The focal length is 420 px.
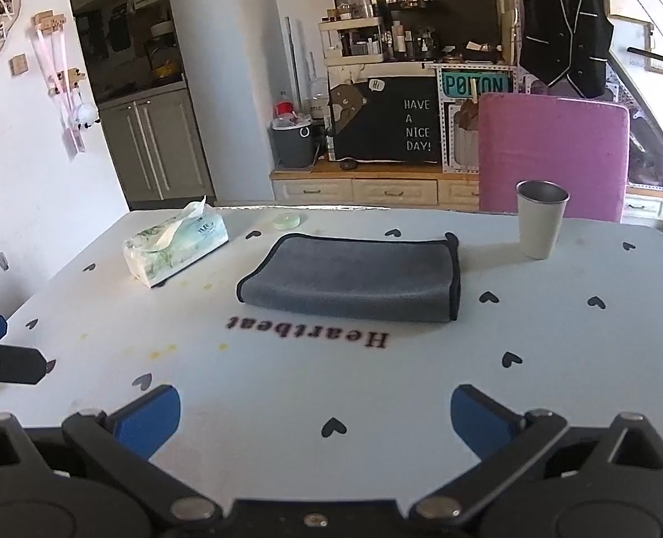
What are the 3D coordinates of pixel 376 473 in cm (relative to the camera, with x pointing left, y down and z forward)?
(-4.2, 18.5, 34.8)

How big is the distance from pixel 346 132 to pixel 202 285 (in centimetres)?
184.1

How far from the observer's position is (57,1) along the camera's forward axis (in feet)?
3.14

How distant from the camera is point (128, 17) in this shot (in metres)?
2.50

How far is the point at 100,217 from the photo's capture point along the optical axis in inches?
52.56

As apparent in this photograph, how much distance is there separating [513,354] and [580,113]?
1652mm

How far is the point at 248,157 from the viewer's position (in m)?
2.43

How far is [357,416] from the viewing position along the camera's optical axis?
0.41 m

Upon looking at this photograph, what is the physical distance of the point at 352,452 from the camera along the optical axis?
36.9 cm

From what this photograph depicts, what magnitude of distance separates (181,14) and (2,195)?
1648 millimetres

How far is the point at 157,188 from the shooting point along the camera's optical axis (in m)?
2.79

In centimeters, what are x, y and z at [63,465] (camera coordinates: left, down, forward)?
(6.1, 4.4, 7.3)

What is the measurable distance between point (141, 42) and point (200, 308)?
266.2 cm

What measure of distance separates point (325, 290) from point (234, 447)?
0.25 metres

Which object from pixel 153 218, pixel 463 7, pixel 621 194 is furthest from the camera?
pixel 463 7

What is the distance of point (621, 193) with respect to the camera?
1.66 metres

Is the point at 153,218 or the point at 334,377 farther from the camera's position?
the point at 153,218

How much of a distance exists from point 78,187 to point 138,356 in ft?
3.31

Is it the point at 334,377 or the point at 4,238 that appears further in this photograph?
the point at 4,238

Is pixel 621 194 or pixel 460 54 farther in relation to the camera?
pixel 460 54

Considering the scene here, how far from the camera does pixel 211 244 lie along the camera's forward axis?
71.8 cm

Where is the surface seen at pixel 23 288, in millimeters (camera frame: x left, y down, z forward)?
(935, 50, 1024)

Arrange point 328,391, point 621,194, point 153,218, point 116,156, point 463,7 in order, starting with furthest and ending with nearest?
point 116,156 → point 463,7 → point 621,194 → point 153,218 → point 328,391
